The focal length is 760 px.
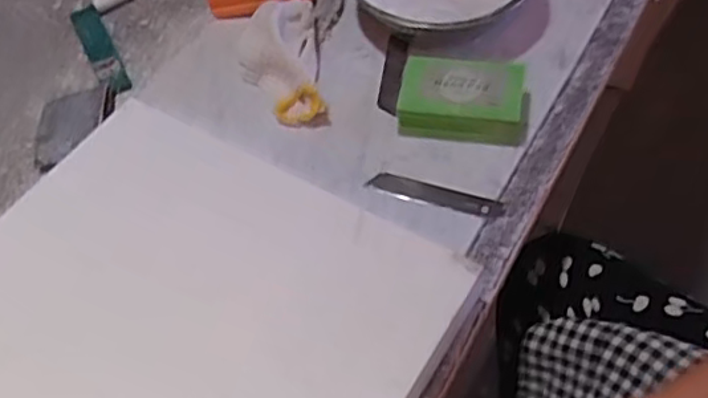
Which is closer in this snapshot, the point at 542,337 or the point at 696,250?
the point at 542,337

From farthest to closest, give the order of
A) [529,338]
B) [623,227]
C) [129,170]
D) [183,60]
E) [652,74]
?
[623,227], [652,74], [183,60], [529,338], [129,170]

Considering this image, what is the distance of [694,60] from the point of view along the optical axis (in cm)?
162.9

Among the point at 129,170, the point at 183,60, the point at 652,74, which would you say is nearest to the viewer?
the point at 129,170

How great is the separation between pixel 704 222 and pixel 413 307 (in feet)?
5.287

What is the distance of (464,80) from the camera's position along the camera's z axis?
0.577 meters

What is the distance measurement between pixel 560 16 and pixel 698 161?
128.2 cm

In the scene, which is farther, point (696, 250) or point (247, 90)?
point (696, 250)

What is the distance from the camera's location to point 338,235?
1.674ft

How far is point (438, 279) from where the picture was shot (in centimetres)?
49.2

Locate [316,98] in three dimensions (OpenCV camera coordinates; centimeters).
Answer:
(-2.9, -7.8, 59.1)

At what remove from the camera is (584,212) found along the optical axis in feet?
5.702

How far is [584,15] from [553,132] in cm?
13.6

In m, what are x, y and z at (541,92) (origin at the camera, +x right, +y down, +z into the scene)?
(0.154, -0.088, 0.613)

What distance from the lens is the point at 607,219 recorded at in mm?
1823

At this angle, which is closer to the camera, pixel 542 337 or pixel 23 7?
pixel 542 337

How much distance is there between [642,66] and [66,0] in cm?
121.2

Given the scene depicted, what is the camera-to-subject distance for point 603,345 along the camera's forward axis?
0.544 meters

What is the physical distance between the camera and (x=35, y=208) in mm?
516

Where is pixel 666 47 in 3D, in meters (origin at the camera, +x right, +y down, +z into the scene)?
(0.675, -0.328, 1.588)

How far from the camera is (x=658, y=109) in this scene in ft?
5.457

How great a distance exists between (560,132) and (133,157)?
1.066 ft

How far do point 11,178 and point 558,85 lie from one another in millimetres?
443
